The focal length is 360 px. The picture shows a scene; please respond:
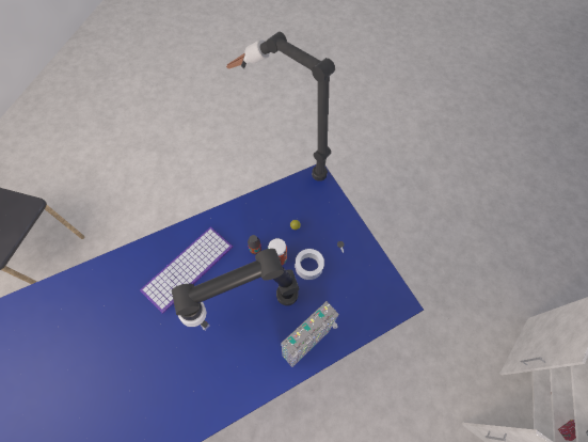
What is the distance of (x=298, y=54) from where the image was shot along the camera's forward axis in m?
1.20

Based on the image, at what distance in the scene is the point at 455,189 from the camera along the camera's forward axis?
2.68m

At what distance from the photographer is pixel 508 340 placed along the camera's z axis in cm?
217.7

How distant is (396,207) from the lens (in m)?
2.60

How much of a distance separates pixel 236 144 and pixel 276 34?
5.229 feet

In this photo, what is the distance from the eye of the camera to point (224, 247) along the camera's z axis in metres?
1.44

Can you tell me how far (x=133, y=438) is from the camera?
115.2 centimetres

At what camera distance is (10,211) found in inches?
78.93

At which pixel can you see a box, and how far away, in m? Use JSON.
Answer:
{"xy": [308, 334], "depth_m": 1.019}

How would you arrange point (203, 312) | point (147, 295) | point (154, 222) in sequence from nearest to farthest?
1. point (203, 312)
2. point (147, 295)
3. point (154, 222)

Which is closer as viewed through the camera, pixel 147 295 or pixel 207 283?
pixel 207 283

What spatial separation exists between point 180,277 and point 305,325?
0.59 m

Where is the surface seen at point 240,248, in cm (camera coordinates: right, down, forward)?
(-21.6, 11.1, 145.8)

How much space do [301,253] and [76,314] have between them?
33.66 inches

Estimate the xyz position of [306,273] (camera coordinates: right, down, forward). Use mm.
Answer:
(50, 202, 1362)

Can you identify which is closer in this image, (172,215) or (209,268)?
(209,268)

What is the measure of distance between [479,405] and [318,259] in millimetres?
1454

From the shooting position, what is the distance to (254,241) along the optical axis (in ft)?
4.45

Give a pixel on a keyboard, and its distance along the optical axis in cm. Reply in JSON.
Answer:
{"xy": [186, 268], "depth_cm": 140.0}
